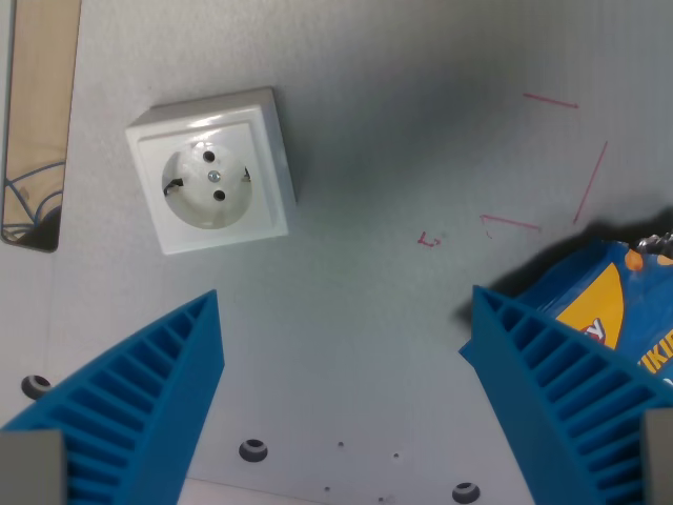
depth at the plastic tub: not found
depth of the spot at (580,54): 313 millimetres
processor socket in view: NO
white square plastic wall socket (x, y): (213,172)
